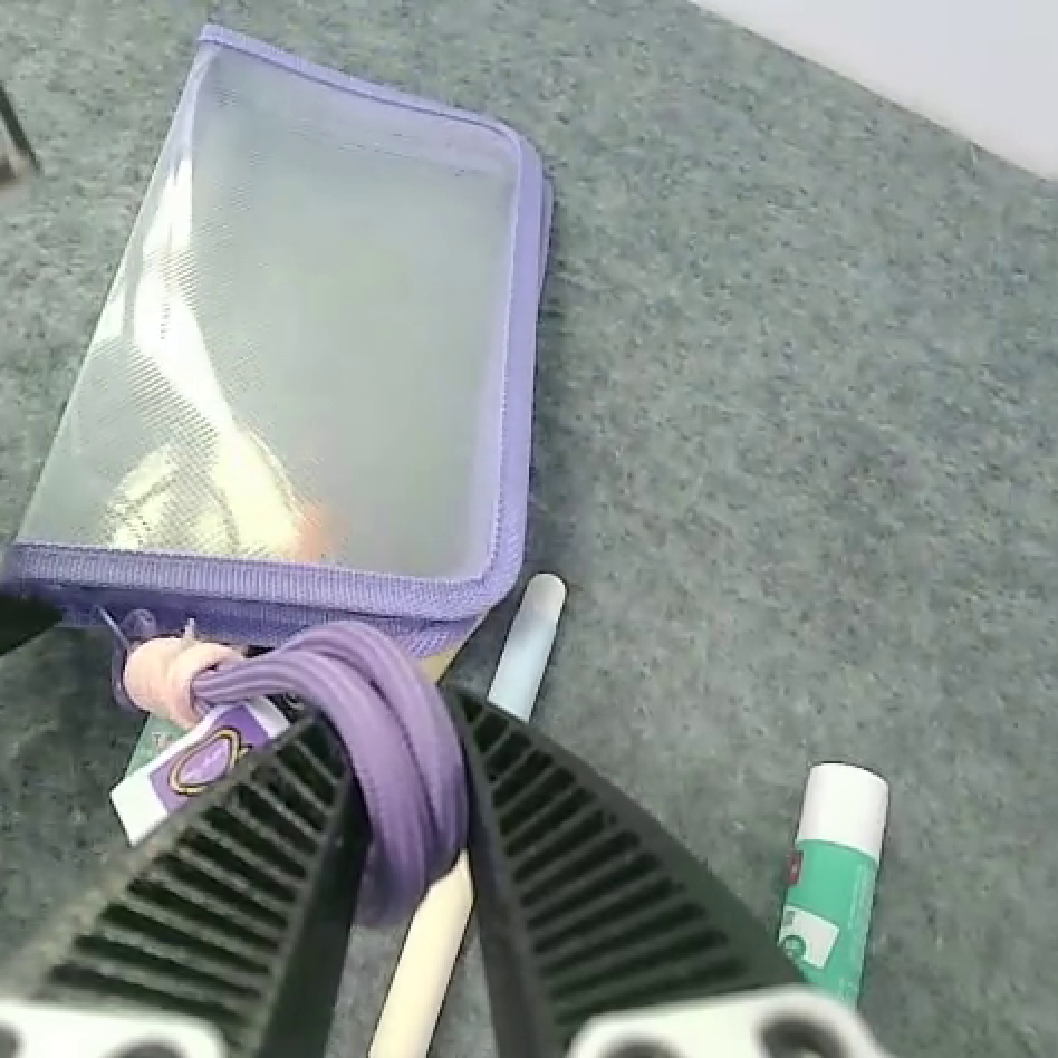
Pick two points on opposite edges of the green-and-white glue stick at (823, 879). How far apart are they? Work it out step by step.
True size ≈ 2.0 cm
Edges: (788, 874), (874, 888)
Size in the image = sqrt((874 - 788)^2 + (888 - 874)^2) = 87 px
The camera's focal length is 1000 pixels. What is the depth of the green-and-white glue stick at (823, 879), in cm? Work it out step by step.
Depth = focal length * true size / size in the image = 1000 * 2.0 / 87 = 23.0 cm
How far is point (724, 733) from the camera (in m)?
0.273
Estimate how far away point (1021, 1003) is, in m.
0.249
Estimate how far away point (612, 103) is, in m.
0.400
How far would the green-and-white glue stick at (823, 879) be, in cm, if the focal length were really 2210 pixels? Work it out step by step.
Depth = focal length * true size / size in the image = 2210 * 2.0 / 87 = 50.8 cm
